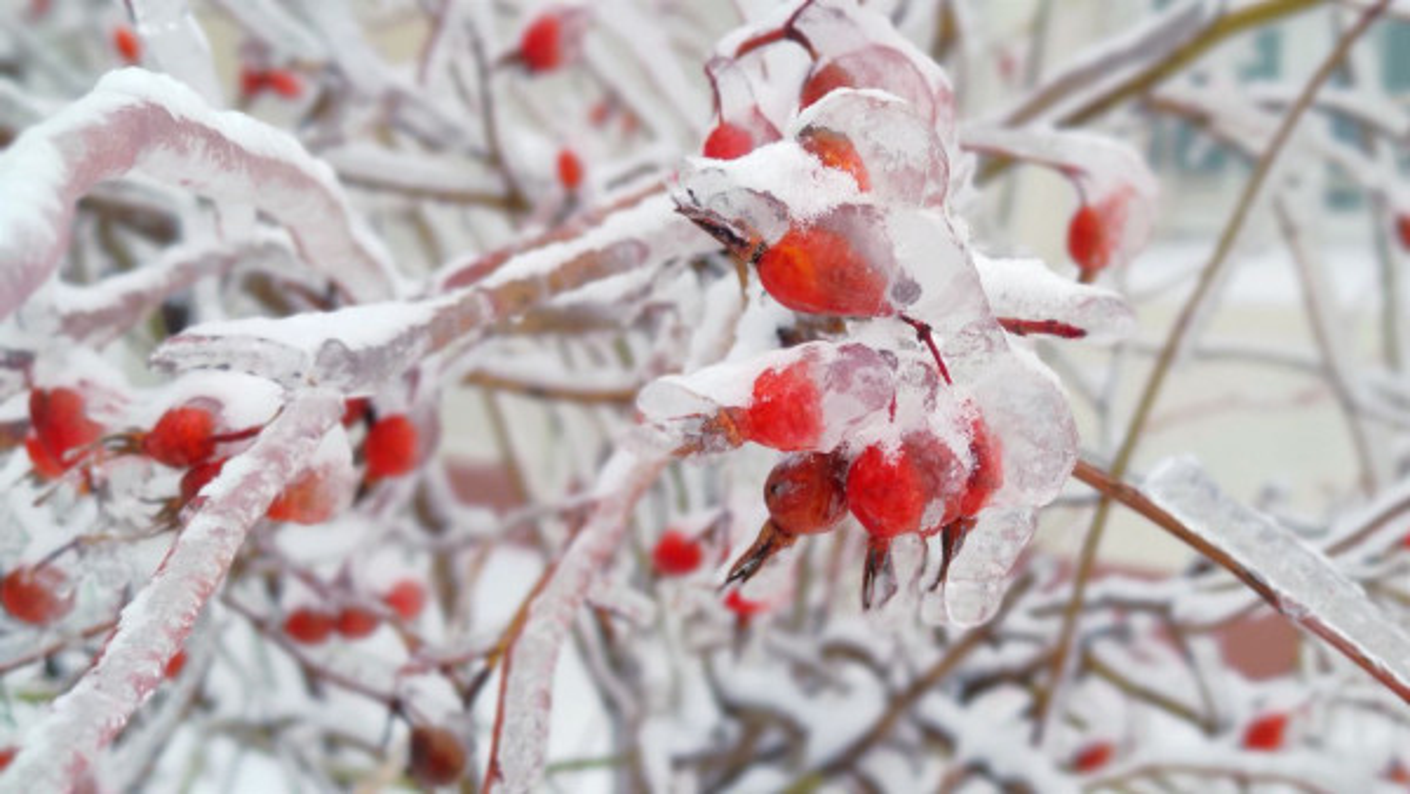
Input: Quick one: how much further out is the cluster of red berries seen at x=353, y=616 than point x=835, y=416?
(1) 4 in
(2) 9 in
Output: (2) 9 in
Input: Give me the range from the camera to point x=52, y=323.
(1) 21 in
(2) 11 in
Output: (2) 11 in
Input: How far from the camera would you say the red fruit seen at x=823, y=273 is?
(1) 8 in
(2) 4 in
Output: (1) 8 in
Input: Give the 3D distance separating the cluster of red berries seen at x=353, y=616 and the red fruit seen at x=823, y=273.
(1) 5 in
(2) 10 in
Output: (2) 10 in
Input: What's the depth to point x=69, y=325?
(1) 5 in
(2) 11 in
Output: (2) 11 in
Input: Camera distance of point x=800, y=257?
(1) 24 in
(2) 8 in
(3) 14 in
Output: (2) 8 in
Input: So how far is point x=800, y=257 from point x=69, y=325?
(1) 14 in
(2) 5 in
(3) 8 in
Output: (2) 5 in
